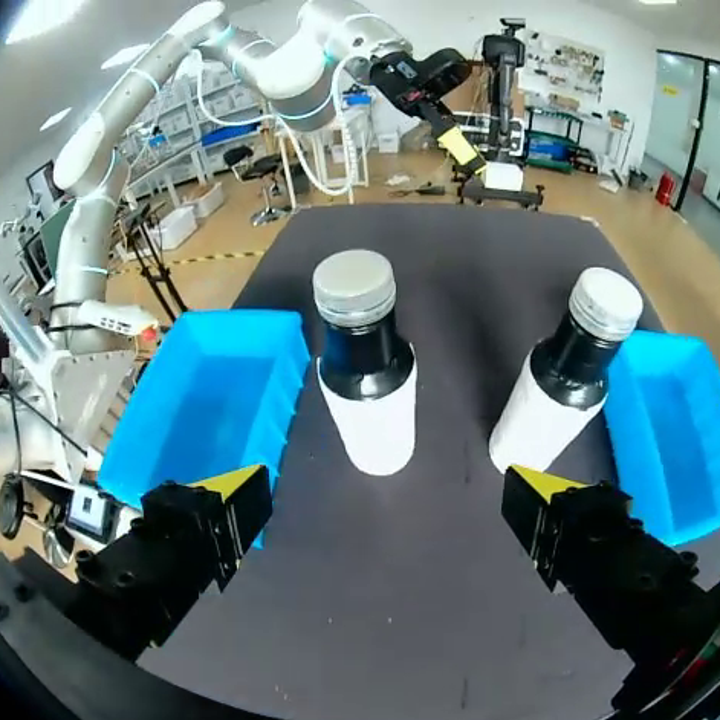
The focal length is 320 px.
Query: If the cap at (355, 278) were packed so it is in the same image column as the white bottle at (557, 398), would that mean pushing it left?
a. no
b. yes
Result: a
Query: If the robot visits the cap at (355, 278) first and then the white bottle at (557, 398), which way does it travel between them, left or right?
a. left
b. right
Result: b
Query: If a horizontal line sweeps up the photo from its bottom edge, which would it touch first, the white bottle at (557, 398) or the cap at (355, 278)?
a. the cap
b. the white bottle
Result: b
